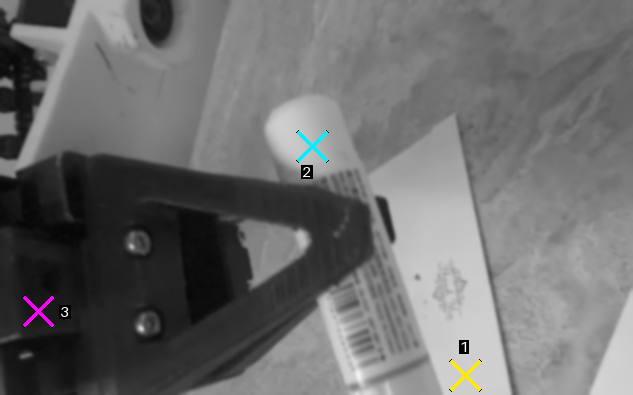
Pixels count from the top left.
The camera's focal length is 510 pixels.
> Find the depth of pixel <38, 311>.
approximately 5.1 in
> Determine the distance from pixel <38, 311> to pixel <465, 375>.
approximately 8.8 in
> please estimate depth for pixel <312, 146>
approximately 5.7 in
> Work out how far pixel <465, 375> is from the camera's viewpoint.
approximately 10.9 in
